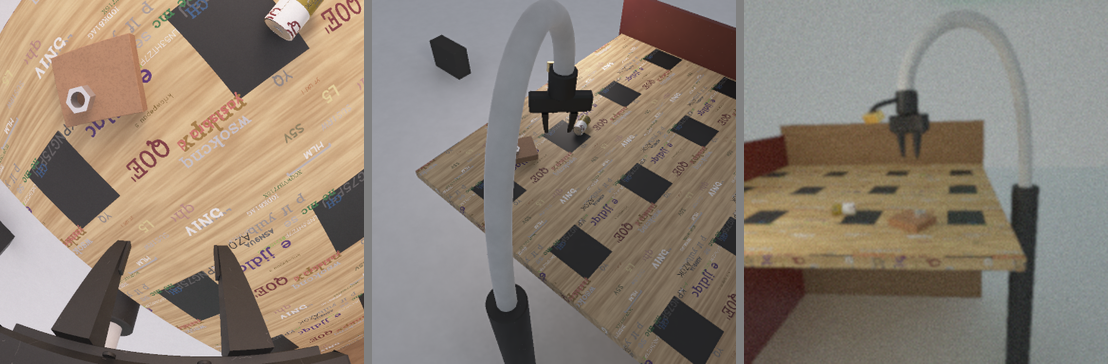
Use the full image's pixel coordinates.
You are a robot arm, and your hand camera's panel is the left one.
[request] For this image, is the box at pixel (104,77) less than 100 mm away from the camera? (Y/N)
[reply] N.
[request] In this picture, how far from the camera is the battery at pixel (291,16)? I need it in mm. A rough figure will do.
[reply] 164
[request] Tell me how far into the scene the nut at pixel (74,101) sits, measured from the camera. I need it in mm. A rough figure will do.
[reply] 227
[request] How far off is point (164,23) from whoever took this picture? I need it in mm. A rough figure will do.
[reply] 208
